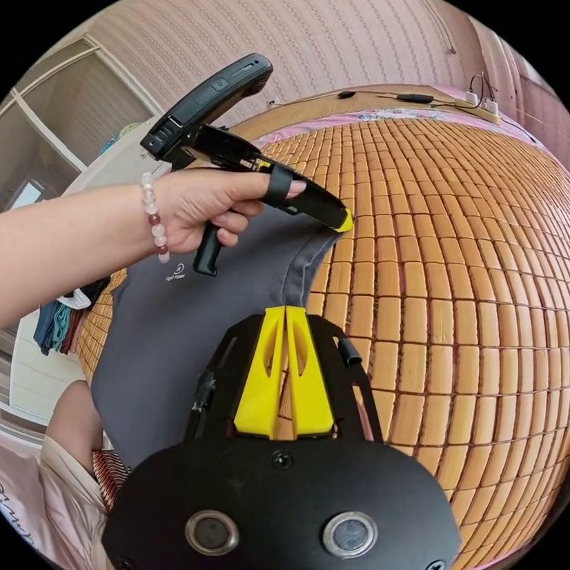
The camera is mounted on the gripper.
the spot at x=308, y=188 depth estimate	6.3 in
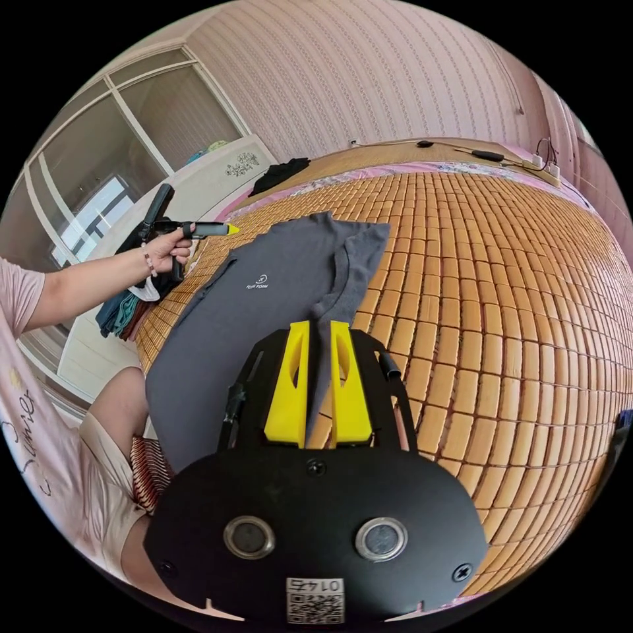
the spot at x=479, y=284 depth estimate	6.7 in
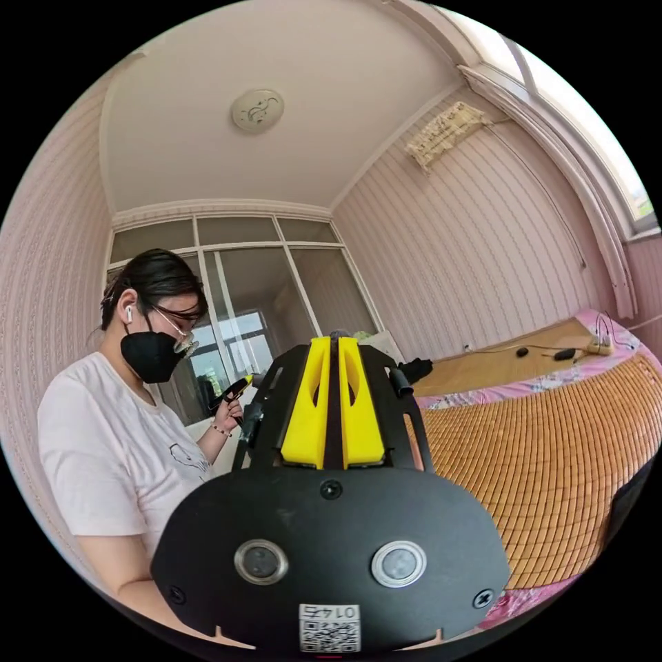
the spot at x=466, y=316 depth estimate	66.2 in
